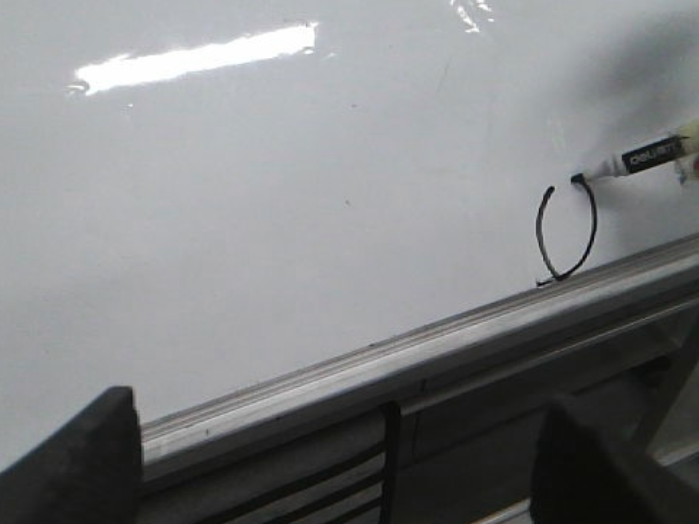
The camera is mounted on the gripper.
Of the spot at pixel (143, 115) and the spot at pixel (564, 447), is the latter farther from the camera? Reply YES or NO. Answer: NO
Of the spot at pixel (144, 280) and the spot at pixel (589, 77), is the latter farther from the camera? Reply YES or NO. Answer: YES
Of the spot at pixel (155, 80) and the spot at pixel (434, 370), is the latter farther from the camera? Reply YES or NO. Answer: YES
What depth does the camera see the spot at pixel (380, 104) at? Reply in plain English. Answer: It's 34 centimeters away.
